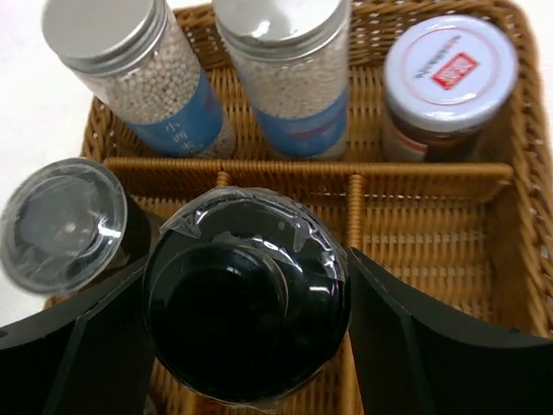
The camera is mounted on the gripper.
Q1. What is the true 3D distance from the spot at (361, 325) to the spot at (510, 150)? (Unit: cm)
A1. Approximately 17.3 cm.

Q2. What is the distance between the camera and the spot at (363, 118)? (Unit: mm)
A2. Approximately 302 mm.

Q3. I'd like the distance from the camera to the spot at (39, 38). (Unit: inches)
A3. It's roughly 15.6 in from the lens.

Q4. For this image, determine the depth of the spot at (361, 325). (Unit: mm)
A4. Close to 116 mm.

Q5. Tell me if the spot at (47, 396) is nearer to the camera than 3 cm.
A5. No.

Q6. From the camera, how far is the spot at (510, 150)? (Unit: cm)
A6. The spot at (510, 150) sits about 23.1 cm away.

